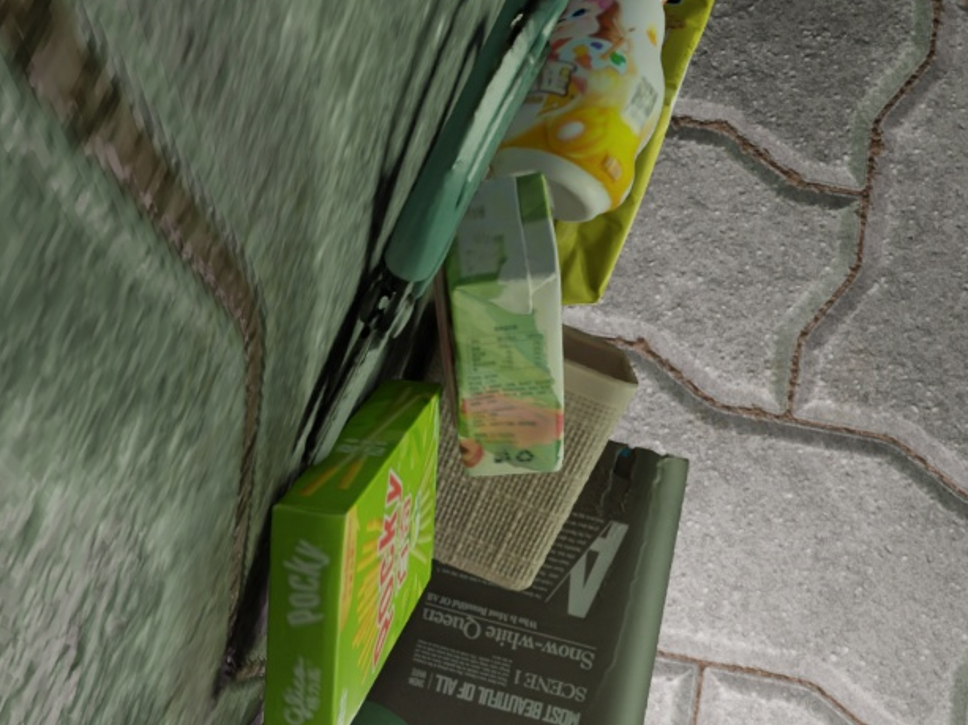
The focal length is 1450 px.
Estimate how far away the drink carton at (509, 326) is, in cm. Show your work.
Edges: (493, 177), (509, 475)
True size: about 11.4 cm
Size in pixels = sqrt((509 - 493)^2 + (475 - 177)^2) = 298 px
Distance from the camera = focal length * true size / size in pixels = 1450 * 11.4 / 298 = 55.5 cm
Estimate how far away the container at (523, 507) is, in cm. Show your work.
Edges: (576, 328), (446, 565)
True size: about 12.6 cm
Size in pixels = sqrt((576 - 446)^2 + (565 - 328)^2) = 270 px
Distance from the camera = focal length * true size / size in pixels = 1450 * 12.6 / 270 = 67.7 cm
